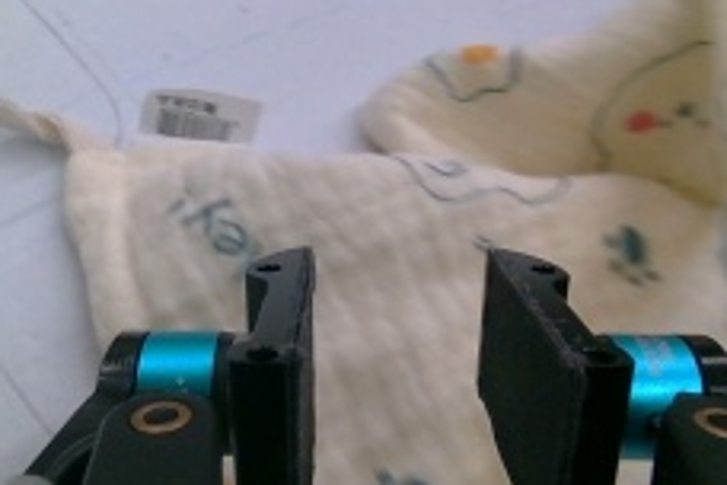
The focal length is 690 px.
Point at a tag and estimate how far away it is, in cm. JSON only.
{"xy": [202, 116], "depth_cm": 19.4}
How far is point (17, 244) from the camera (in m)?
0.155
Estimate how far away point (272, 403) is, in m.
0.075
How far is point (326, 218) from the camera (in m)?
0.167
